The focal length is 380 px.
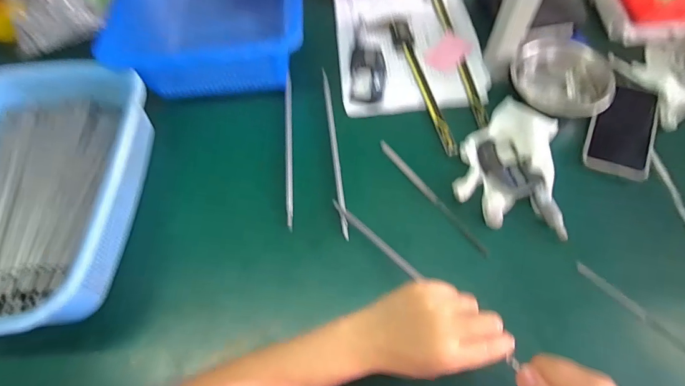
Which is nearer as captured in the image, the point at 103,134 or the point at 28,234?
the point at 28,234

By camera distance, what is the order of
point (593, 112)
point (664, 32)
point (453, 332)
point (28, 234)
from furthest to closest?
point (664, 32), point (593, 112), point (28, 234), point (453, 332)

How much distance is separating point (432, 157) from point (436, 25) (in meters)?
0.257

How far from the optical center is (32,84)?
1.685 ft

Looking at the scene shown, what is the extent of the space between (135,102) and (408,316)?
411 mm

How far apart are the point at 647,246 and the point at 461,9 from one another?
1.455 ft

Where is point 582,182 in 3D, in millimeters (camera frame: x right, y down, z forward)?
(348, -16, 551)

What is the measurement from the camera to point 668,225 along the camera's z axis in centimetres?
45.5

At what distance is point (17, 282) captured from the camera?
402mm

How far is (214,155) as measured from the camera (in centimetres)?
53.0

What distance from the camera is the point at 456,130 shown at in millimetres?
532

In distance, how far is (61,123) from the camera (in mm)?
508

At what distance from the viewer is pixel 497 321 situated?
30.3cm

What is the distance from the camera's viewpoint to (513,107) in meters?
0.519

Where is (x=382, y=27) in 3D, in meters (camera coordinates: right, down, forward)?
(0.066, -0.270, 0.622)

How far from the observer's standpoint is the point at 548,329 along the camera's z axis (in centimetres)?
42.5

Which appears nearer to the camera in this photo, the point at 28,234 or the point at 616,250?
the point at 28,234

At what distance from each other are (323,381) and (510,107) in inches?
16.60

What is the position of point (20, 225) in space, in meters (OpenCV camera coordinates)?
(-0.384, 0.039, 0.452)

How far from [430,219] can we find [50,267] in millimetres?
416

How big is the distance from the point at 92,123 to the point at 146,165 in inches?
3.63

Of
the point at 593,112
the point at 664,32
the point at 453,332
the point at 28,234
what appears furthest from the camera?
the point at 664,32
